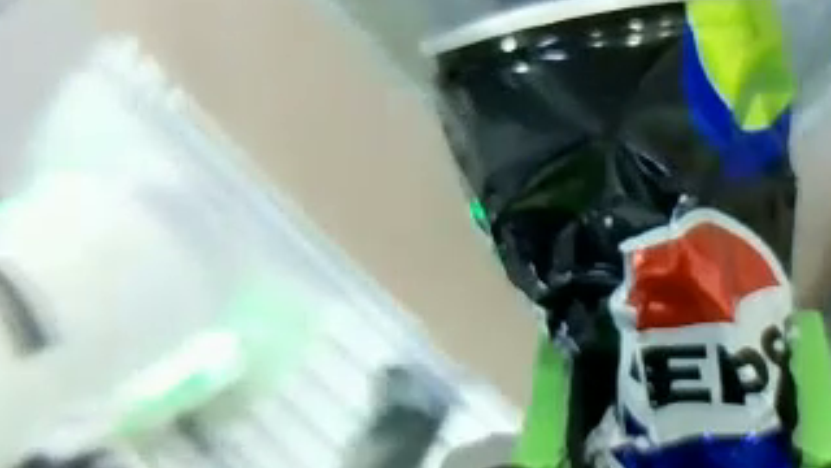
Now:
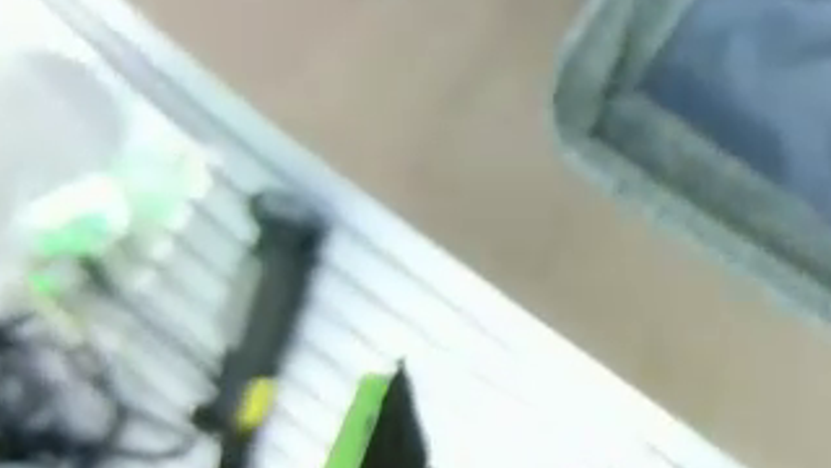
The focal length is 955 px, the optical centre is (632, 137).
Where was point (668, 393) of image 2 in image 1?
out of view
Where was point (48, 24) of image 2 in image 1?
[155, 150]
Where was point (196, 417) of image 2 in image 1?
out of view
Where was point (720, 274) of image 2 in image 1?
out of view
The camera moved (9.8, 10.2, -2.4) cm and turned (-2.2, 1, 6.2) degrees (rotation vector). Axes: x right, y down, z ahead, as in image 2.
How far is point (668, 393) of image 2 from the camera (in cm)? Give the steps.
Same point in image 1: out of view, so can't triangulate
Estimated depth ≈ 46.9 cm
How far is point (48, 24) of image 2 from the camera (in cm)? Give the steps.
Same point in image 1: (155, 150)
Lens distortion: too large to triangulate
Estimated depth ≈ 59.3 cm
